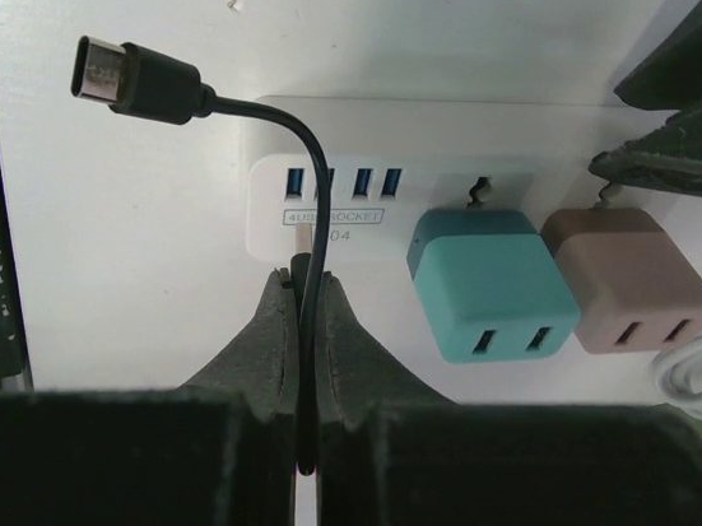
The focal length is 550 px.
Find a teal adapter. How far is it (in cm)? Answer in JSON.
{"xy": [498, 303], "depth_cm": 16.2}
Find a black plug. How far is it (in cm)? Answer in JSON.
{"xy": [128, 77], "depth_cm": 8.3}
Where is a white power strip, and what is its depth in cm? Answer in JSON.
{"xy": [521, 144], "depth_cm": 18.0}
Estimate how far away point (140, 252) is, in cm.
22.6
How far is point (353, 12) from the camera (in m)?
0.167
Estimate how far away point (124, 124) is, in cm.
18.3
